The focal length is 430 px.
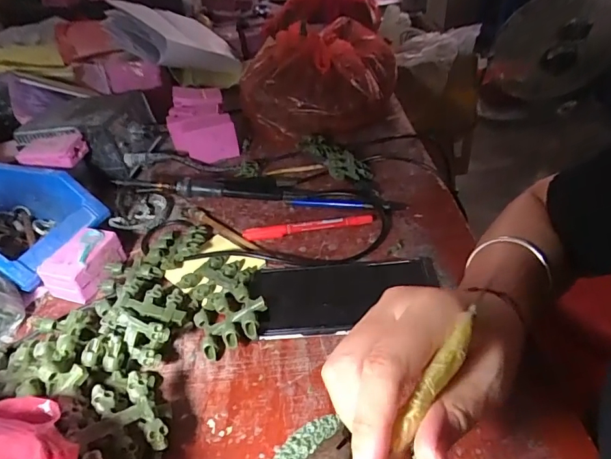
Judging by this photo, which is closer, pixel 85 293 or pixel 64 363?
pixel 64 363

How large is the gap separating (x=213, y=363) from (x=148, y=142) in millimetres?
376

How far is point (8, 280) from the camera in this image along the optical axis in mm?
403

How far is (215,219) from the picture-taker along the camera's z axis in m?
0.51

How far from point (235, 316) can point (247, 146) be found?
12.76 inches

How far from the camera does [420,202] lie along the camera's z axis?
49.5cm

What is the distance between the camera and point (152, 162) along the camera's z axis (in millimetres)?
575

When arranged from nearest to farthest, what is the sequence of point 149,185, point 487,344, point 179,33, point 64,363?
point 487,344, point 64,363, point 149,185, point 179,33

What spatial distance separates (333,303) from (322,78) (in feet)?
1.12

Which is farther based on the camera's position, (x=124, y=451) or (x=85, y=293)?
(x=85, y=293)

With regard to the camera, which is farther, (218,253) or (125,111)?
(125,111)

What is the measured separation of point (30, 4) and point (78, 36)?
0.21 m

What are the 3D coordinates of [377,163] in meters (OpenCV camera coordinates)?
(0.092, -0.084, 0.557)

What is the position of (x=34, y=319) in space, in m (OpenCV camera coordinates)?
(-0.256, 0.085, 0.410)

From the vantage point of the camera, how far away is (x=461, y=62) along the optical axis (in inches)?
40.48

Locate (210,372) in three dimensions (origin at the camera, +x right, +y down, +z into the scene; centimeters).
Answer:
(-7.7, 11.5, 35.2)

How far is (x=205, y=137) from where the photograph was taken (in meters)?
0.58

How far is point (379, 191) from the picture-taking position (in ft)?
1.68

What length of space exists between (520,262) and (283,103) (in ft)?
1.23

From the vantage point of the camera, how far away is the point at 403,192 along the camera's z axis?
51.6 centimetres

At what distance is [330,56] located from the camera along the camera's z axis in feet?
1.94

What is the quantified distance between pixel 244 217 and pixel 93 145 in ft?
0.72

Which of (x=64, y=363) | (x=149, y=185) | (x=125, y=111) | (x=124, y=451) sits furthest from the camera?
(x=125, y=111)
